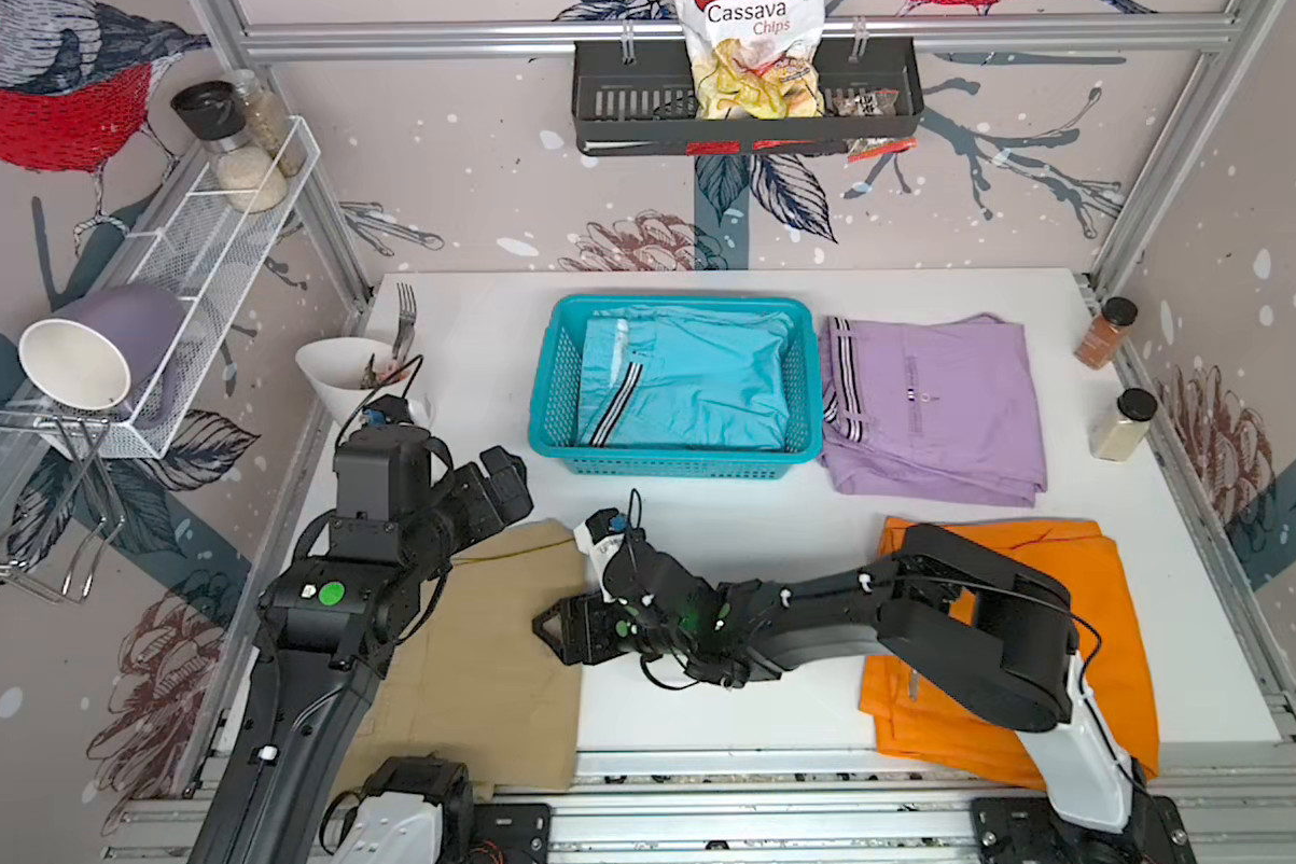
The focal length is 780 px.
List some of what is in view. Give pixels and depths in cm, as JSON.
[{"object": "lilac mug on rack", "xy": [93, 354], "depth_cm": 62.1}, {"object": "black lidded jar", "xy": [216, 112], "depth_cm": 79.3}]
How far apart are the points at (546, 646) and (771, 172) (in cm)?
71.4
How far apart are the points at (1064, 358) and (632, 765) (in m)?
0.798
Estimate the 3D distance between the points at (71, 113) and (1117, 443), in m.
1.198
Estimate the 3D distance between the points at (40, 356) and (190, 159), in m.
0.330
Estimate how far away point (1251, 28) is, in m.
0.924
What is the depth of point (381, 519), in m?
0.541
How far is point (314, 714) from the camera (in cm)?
45.5
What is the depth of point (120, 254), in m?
0.761
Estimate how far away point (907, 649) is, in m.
0.504
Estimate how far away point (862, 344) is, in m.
1.126
